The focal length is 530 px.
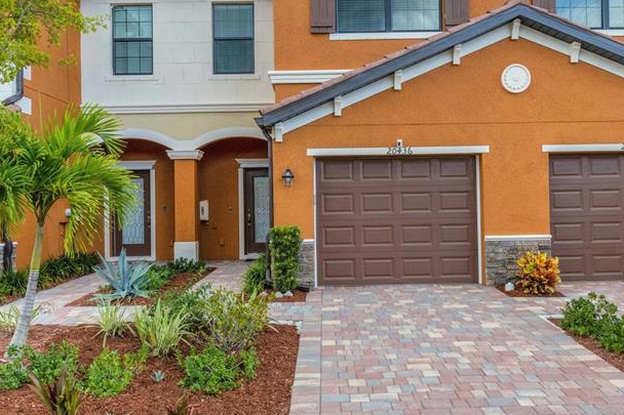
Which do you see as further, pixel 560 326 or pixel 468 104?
pixel 468 104

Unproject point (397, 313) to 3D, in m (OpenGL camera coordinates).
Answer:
(1.29, -1.59, -7.95)

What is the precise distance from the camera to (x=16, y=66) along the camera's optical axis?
16.7 ft

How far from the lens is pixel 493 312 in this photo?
310 inches

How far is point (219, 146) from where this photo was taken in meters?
14.9

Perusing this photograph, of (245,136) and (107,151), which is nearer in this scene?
(107,151)

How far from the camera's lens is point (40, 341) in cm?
646

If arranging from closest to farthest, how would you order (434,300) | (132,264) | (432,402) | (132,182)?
(432,402) → (132,182) → (434,300) → (132,264)

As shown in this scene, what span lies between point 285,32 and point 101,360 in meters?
8.58

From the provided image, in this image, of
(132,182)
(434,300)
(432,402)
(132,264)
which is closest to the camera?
(432,402)

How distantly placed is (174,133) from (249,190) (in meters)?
2.60

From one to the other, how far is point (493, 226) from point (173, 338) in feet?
21.3

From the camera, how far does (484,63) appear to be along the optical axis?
981cm

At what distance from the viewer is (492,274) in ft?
32.4

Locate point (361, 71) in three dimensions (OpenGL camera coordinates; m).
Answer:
(0.92, 2.51, -9.62)

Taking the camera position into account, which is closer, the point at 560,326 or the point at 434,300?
the point at 560,326

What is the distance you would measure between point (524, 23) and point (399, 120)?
289 cm

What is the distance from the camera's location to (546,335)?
659 centimetres

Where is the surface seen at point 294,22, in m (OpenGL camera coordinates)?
(-0.40, 4.15, -11.69)

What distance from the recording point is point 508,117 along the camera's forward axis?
9.87 metres

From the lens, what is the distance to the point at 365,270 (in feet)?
33.4

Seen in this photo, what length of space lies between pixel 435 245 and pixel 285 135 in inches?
141

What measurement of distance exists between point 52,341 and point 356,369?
3606 millimetres
